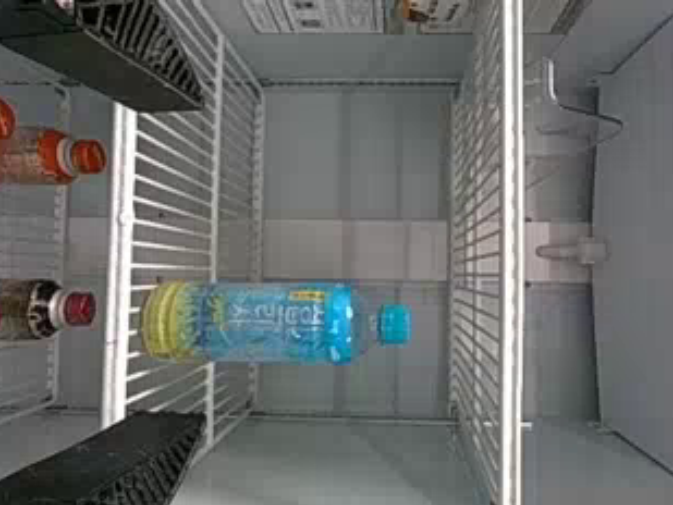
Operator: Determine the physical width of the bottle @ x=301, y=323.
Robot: 0.060 metres
